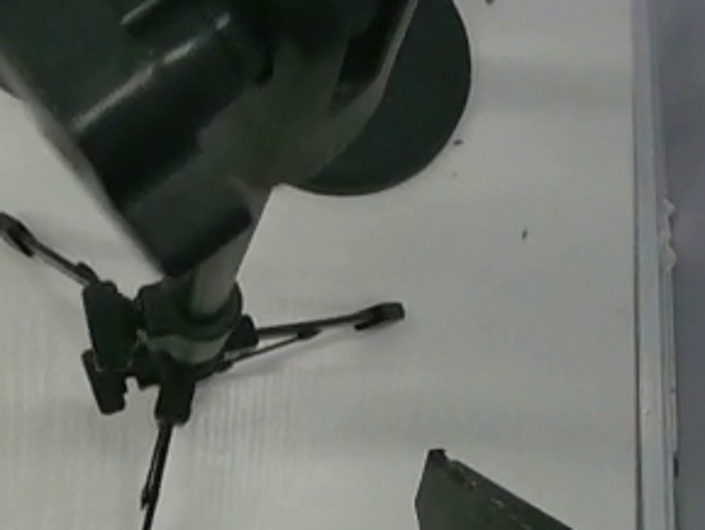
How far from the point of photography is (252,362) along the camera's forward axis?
1.265 feet

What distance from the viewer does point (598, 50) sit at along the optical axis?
45.3cm

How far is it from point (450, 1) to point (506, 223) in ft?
0.314

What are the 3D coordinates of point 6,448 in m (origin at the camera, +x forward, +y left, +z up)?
(0.355, 0.135, -0.071)

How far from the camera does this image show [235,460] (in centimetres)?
37.5

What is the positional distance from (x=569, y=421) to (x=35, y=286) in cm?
22.6

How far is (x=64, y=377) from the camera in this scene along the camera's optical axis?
0.367 meters

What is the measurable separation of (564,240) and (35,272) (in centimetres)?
22.2

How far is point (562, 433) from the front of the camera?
409 millimetres

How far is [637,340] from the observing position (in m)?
0.428

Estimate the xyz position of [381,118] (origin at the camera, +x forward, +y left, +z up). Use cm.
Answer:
(40.5, -1.0, 5.9)

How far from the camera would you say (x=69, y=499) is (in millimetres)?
356

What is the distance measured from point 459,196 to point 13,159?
187mm

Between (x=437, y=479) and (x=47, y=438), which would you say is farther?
(x=47, y=438)

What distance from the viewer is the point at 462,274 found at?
41.4 cm

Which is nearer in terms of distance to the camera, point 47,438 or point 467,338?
point 47,438

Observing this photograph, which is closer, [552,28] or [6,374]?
[6,374]

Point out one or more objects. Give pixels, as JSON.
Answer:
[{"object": "small tripod stand", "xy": [181, 340]}]
